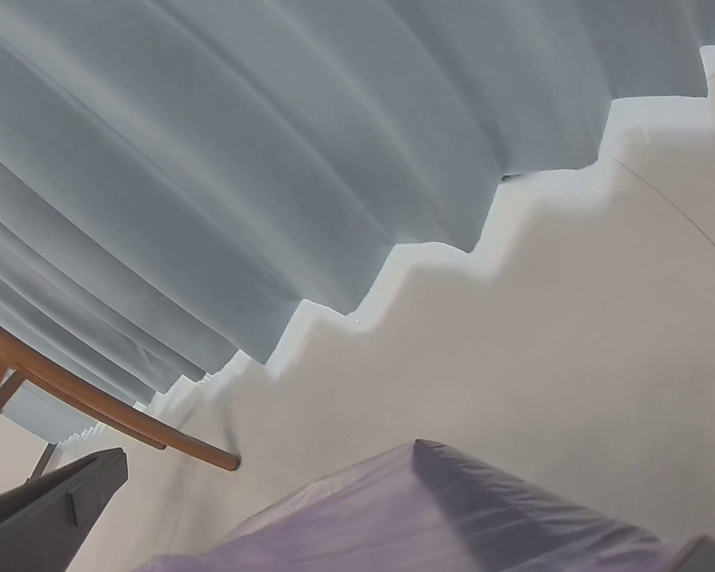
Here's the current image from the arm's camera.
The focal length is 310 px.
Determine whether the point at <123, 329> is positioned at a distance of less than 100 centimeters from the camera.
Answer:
Yes
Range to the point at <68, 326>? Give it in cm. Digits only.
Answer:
54.3
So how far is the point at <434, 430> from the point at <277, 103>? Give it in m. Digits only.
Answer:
0.407
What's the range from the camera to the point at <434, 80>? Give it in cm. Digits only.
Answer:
31.5
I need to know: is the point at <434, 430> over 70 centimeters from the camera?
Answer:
No
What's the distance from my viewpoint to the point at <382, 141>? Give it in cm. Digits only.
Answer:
36.4
